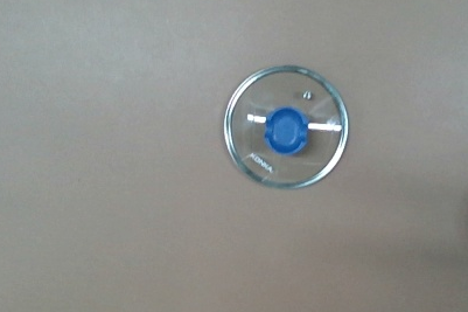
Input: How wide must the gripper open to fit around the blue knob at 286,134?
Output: Maybe 0.055 meters.
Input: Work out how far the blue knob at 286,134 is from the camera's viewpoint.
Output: 0.589 meters or so.
